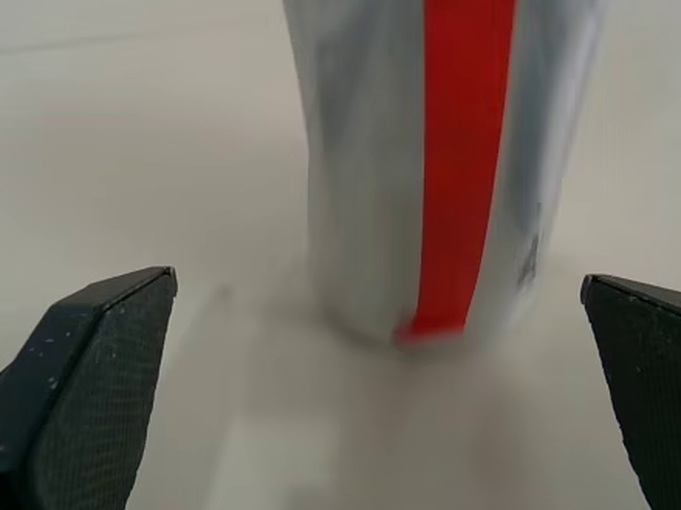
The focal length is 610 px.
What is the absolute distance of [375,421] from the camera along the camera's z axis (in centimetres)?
10.9

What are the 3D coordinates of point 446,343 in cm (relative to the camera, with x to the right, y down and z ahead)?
(2.0, 1.7, 11.6)

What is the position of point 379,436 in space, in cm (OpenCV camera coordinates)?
(0.7, 3.2, 10.7)

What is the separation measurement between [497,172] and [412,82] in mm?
18

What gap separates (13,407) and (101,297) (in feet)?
0.067

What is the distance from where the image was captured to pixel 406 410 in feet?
0.357

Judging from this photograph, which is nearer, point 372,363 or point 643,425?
point 643,425

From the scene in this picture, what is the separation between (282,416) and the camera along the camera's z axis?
0.365ft

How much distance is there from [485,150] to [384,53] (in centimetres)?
1.8

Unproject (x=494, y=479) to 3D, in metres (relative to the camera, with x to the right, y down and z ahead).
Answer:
(0.024, 0.036, 0.097)

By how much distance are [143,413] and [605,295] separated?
0.234 ft

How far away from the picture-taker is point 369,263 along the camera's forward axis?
100 millimetres

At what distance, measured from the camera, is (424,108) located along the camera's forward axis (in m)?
0.075

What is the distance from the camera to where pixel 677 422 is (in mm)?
75

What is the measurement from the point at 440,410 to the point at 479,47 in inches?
2.53

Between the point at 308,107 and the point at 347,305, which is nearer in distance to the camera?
the point at 308,107

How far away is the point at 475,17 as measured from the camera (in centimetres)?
6.7

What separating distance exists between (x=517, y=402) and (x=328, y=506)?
0.036 m

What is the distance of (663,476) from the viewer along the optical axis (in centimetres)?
7.7

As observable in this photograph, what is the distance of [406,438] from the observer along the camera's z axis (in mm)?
106
